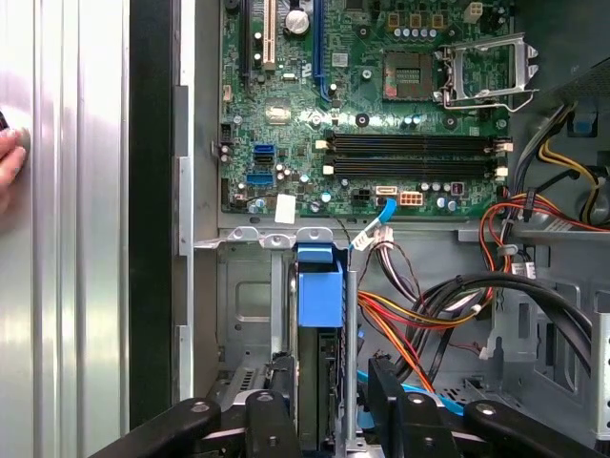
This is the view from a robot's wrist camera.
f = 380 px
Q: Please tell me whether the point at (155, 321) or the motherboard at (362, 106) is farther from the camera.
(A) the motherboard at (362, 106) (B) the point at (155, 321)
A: (A)
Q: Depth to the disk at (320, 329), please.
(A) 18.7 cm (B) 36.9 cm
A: (A)
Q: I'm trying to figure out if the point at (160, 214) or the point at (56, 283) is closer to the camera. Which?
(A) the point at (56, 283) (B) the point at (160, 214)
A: (B)
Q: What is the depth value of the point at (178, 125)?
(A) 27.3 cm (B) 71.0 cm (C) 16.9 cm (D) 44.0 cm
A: (C)
